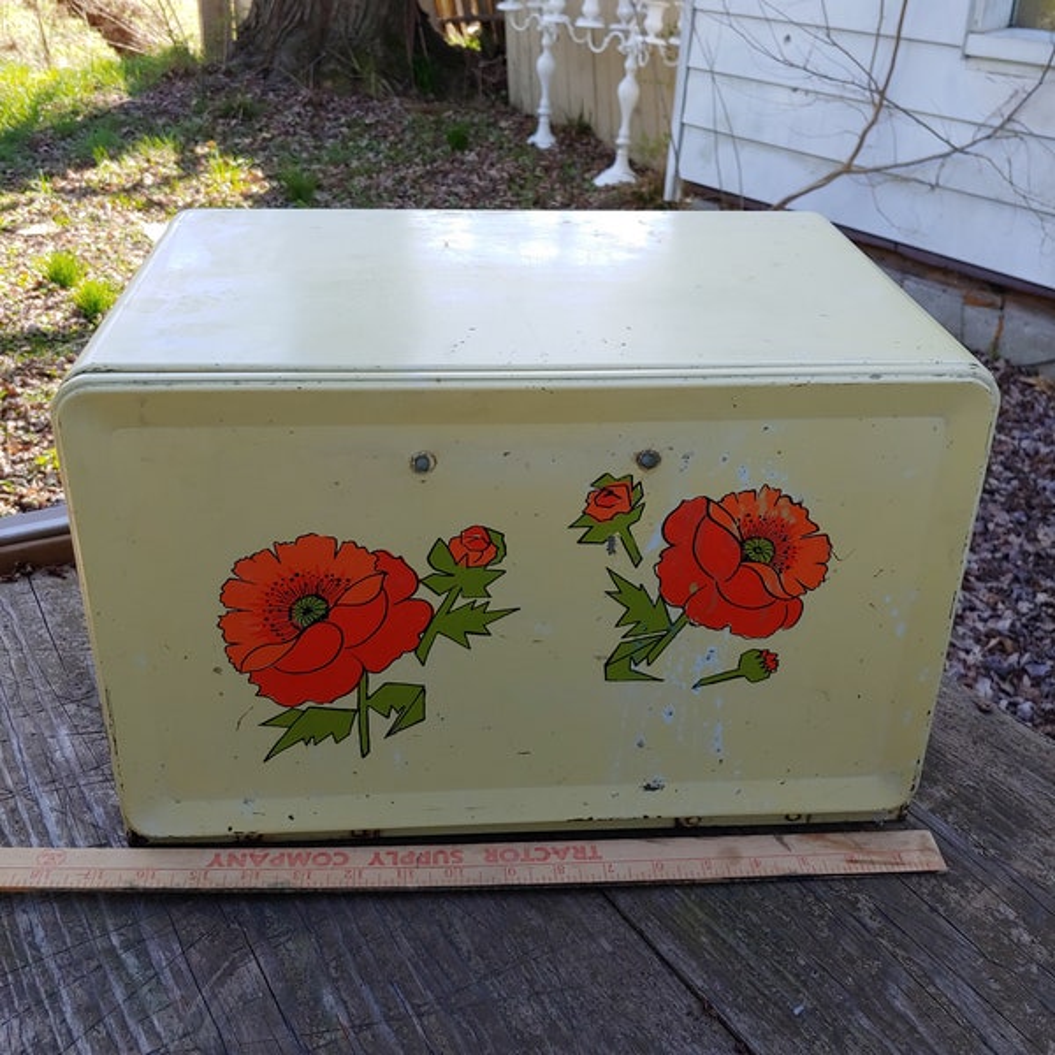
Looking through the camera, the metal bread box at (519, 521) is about 73.6 centimeters away.
